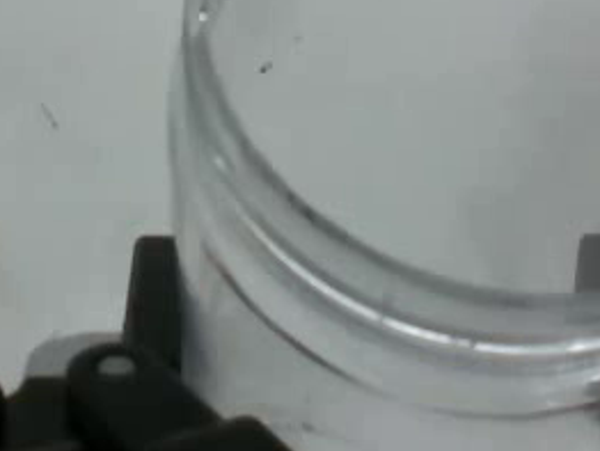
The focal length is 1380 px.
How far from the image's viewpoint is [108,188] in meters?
0.412

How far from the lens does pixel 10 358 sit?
1.263 ft

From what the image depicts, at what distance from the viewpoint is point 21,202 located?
40.7 cm

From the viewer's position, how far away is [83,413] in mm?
138

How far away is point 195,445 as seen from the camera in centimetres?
12.0

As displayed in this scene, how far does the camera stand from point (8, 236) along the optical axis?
1.319 feet

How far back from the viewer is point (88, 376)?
0.143 metres
